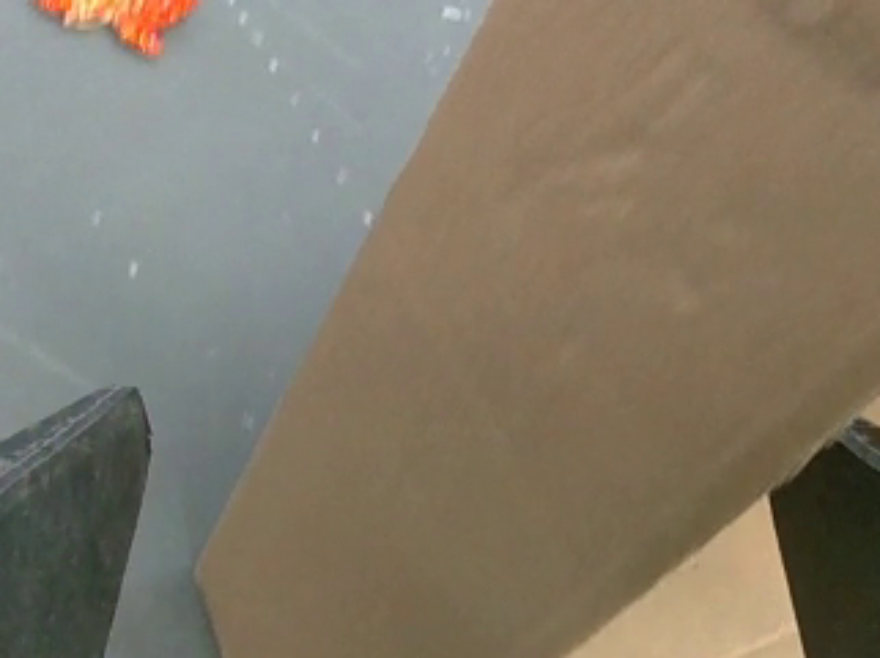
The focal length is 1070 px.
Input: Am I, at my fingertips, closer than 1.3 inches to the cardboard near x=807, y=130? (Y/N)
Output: N
